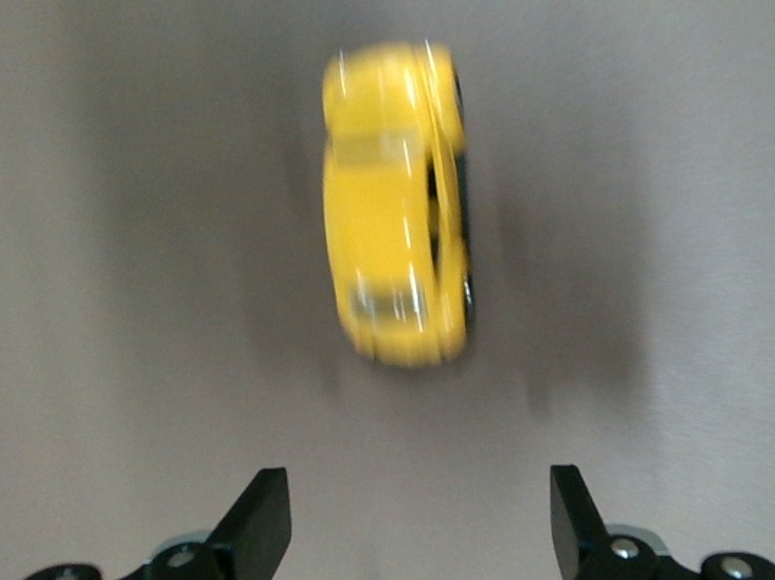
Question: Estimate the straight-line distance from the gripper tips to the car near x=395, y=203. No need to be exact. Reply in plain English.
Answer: The gap is 83 millimetres.

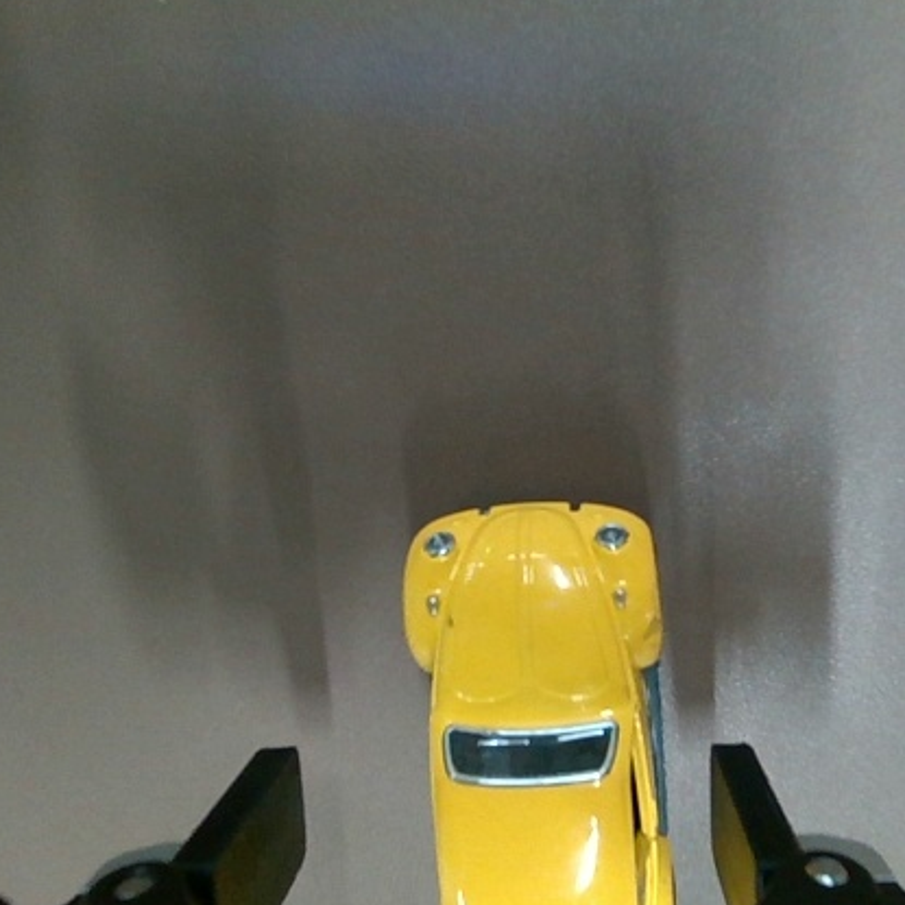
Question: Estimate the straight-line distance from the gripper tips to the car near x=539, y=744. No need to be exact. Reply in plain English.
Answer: The gap is 41 millimetres.

